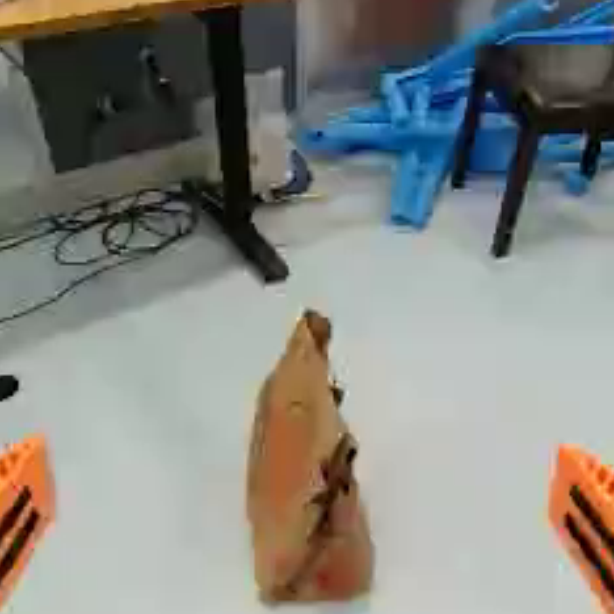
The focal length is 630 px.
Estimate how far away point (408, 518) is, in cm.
111.5
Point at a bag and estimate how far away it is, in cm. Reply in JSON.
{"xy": [308, 497], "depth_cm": 88.1}
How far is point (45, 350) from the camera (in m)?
1.430
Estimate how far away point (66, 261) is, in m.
1.703
